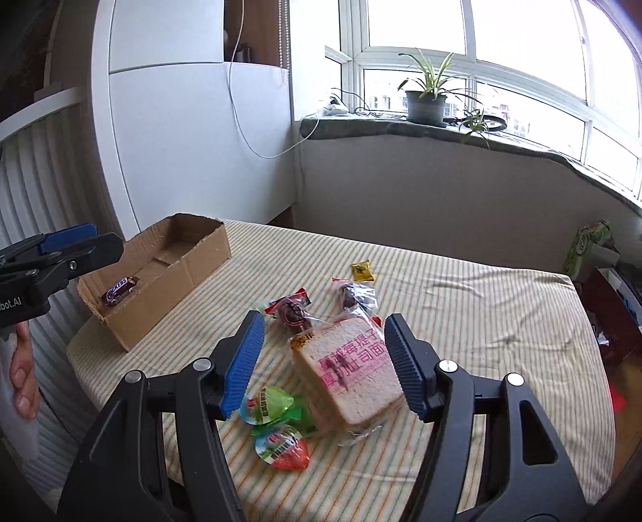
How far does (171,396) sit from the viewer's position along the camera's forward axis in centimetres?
6.0

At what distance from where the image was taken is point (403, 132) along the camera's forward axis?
65.1 centimetres

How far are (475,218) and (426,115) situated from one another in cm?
36.4

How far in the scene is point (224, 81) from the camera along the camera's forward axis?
1.521 feet

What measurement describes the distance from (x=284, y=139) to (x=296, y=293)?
2.167ft

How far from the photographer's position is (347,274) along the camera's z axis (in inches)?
14.31

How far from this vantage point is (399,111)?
123.9 centimetres

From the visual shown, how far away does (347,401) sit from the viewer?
0.571 ft

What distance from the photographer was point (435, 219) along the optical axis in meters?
0.74

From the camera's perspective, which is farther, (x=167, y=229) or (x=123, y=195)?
(x=167, y=229)

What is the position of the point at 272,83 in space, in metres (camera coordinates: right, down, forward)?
(-0.155, -0.527, 0.624)

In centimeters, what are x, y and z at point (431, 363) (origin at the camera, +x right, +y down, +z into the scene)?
(3.9, 3.9, 7.6)

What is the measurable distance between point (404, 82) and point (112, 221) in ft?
2.68

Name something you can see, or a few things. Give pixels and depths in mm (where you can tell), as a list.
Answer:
- green carton (586, 245)
- white cabinet (181, 141): 422 mm
- open cardboard box (193, 257): 322 mm
- dark candy (291, 311): 265 mm
- potted plant (425, 105): 629 mm
- bagged brown cake (357, 295): 289 mm

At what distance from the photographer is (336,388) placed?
0.18 metres

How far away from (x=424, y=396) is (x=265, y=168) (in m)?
0.76

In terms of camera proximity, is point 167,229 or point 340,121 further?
point 340,121

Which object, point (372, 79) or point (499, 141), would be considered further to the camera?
point (372, 79)
